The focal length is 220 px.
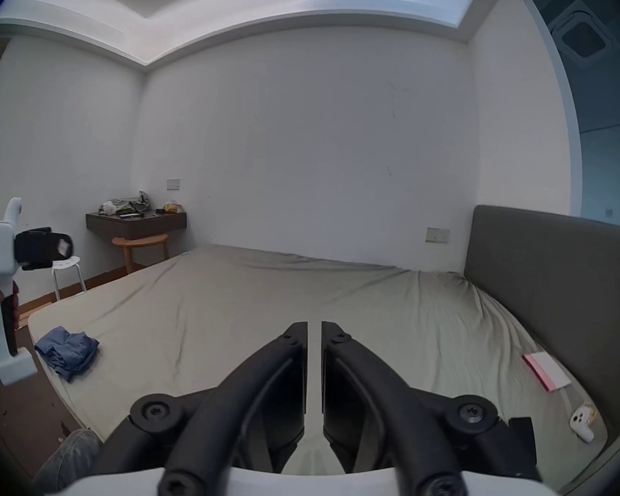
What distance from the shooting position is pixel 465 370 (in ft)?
1.594

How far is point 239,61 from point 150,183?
1442 millimetres

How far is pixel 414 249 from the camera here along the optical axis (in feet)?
4.556

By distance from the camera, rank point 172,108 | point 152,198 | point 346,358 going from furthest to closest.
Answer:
1. point 152,198
2. point 172,108
3. point 346,358

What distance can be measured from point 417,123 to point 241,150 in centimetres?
129.3

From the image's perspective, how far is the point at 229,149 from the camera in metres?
1.511

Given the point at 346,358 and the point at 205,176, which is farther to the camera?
the point at 205,176

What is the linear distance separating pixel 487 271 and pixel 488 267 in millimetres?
21

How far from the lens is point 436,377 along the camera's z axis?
48.6 centimetres

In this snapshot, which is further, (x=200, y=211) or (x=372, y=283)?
(x=200, y=211)

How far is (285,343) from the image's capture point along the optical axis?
0.286 feet

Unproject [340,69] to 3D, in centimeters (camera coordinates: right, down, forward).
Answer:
(21.2, -127.2, 120.1)

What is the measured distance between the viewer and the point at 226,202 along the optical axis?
1611 millimetres

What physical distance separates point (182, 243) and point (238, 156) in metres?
0.967

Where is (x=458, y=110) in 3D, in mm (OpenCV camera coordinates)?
(1051, -955, 1091)

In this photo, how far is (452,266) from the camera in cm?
134.9

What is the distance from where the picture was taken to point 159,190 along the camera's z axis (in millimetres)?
1748

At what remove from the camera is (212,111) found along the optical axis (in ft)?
4.820

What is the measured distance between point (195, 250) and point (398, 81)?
191.5 centimetres

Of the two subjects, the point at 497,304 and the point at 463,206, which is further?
the point at 463,206

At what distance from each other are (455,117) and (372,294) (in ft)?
4.383

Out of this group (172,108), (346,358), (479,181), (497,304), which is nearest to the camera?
(346,358)

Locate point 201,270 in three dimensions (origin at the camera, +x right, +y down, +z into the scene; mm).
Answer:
(-616, 136, 1149)
